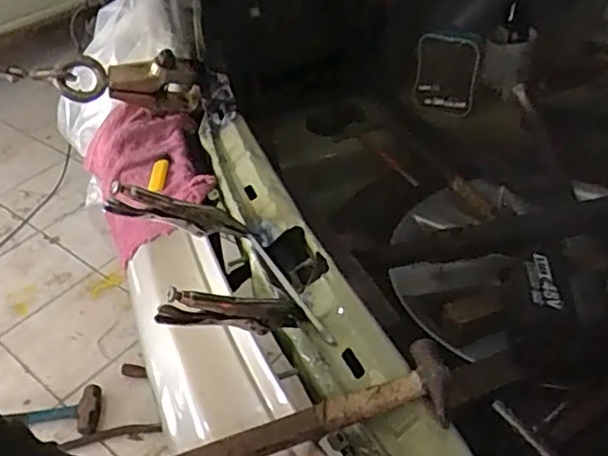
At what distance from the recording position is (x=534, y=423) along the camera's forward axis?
66.6 cm

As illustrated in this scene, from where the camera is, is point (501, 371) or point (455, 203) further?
point (455, 203)

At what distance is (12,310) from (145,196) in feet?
4.13

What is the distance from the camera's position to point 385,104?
1.19m

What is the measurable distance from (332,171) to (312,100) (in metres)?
0.20

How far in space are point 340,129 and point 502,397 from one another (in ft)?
2.21

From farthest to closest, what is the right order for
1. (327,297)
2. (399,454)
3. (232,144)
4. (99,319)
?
(99,319) > (232,144) > (327,297) > (399,454)

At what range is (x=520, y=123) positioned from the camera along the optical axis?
111.5 centimetres

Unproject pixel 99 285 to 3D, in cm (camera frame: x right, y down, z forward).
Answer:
(-55.2, 15.4, 166.1)

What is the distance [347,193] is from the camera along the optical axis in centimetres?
107.5

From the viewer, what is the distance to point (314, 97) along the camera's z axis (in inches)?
48.25

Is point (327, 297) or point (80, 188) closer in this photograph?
point (327, 297)

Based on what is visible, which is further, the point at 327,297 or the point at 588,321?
the point at 588,321

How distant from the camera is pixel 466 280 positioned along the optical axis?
868mm

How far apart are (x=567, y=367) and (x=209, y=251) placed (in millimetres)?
421

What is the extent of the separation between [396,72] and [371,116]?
99mm

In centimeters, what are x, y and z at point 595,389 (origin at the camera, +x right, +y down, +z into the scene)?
(31.9, 17.7, 70.3)

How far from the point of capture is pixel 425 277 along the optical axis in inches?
35.00

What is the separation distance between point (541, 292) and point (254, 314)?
334 mm

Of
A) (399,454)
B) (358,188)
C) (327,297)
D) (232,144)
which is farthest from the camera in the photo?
(358,188)

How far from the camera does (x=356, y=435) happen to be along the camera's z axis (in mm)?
478

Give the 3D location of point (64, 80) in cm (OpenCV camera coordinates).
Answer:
(-32.7, -20.2, 83.9)

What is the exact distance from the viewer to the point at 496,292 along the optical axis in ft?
2.62
